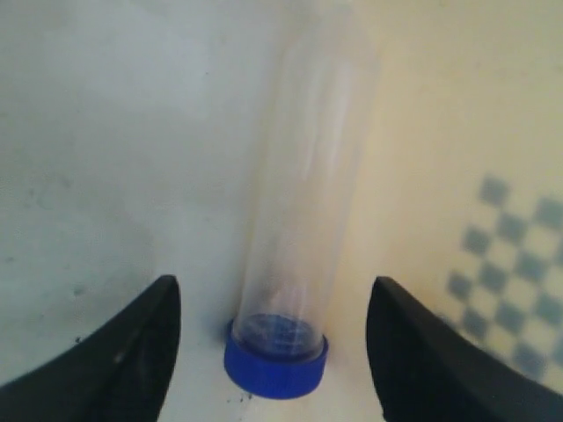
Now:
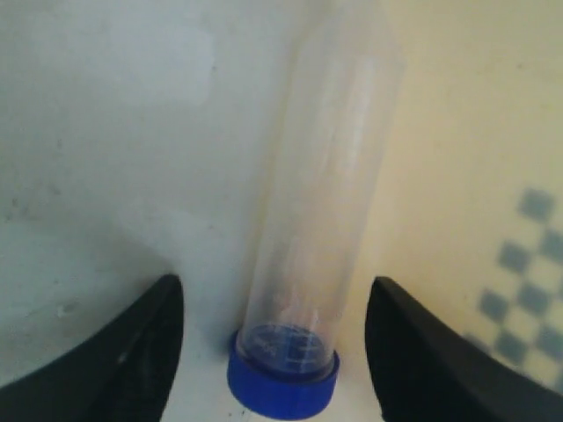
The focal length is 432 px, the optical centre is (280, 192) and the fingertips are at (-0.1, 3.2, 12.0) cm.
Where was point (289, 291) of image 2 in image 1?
[279, 280]
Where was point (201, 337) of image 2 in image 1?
[200, 325]
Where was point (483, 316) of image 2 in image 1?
[450, 296]
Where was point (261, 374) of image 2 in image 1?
[255, 356]
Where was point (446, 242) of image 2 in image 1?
[418, 230]
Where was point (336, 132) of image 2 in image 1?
[319, 131]
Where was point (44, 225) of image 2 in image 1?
[56, 214]
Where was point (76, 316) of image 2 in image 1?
[85, 300]
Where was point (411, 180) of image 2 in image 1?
[386, 174]
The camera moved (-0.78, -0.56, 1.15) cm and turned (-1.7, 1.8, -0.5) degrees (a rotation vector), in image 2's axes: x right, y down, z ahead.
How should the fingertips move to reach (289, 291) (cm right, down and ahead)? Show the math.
Match in image 1: (279, 280)
Lens distortion: small
Without the rotation = (279, 280) rotated by (1.7, -1.8, 0.5) degrees = (265, 267)
Parallax in x = 265 − 289 = -24 px
Pixels from centre = 265 − 280 = -15 px
Depth = (focal length × move right − pixels from centre × move ahead) / parallax = (432 × (-0.78) − (-15) × 1.15) / (-24) = (-336.96 − (-17.25)) / (-24) = -319.71 / (-24) = 13.3 cm
Right of the camera = (x − centre x) × depth / focal length = (289 − 280) × 13.3 / 432 = 0.3 cm
Down from the camera = (y − centre y) × depth / focal length = (291 − 192) × 13.3 / 432 = 3.0 cm
Offset = (right, down, depth) − fingertips = (0.3, 3.0, 13.3) − (-0.1, 3.2, 12.0) = (0.4, -0.2, 1.3) cm
If I closed now, would that point be between the fingertips? maybe
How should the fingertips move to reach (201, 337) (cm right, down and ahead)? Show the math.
Match in image 1: (200, 325)
Lens distortion: small
Without the rotation = (200, 325) rotated by (1.7, -1.8, 0.5) degrees = (186, 311)
Parallax in y = 311 − 337 = -26 px
Pixels from centre = 311 − 192 = 119 px
Depth = (focal length × move down − pixels from centre × move ahead) / parallax = (432 × (-0.56) − 119 × 1.15) / (-26) = (-241.92 − 136.85) / (-26) = -378.77 / (-26) = 14.6 cm
Right of the camera = (x − centre x) × depth / focal length = (201 − 280) × 14.6 / 432 = -2.7 cm
Down from the camera = (y − centre y) × depth / focal length = (337 − 192) × 14.6 / 432 = 4.9 cm
Offset = (right, down, depth) − fingertips = (-2.7, 4.9, 14.6) − (-0.1, 3.2, 12.0) = (-2.6, 1.7, 2.6) cm
If I closed now, would that point be between the fingertips? no
